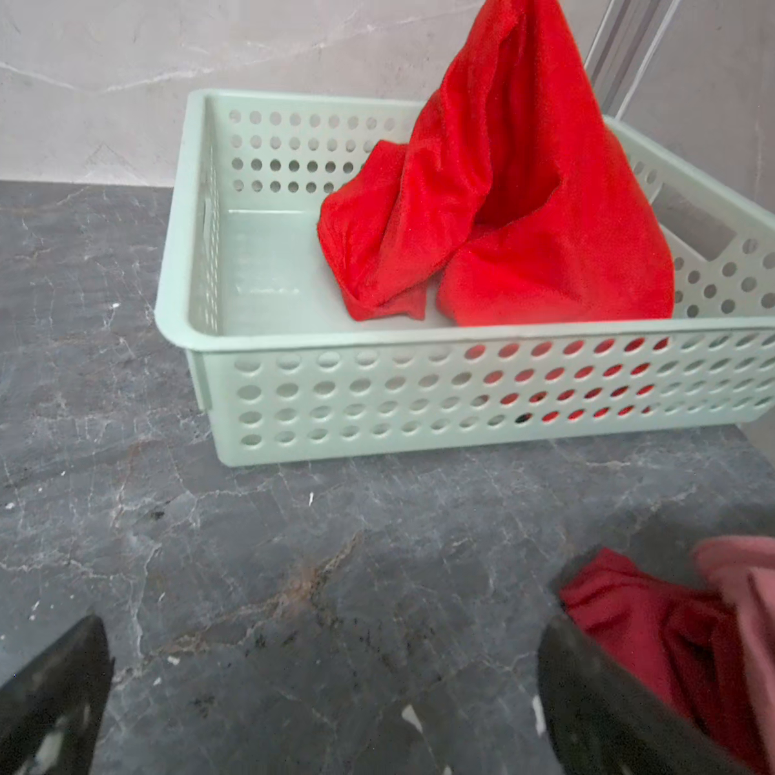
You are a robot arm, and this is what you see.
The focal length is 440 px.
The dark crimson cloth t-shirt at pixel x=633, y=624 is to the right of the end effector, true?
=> yes
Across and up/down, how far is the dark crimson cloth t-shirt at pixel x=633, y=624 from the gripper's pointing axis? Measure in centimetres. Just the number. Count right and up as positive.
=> [11.4, -5.7]
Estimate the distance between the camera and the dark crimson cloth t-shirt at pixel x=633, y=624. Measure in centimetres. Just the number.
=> 15.9
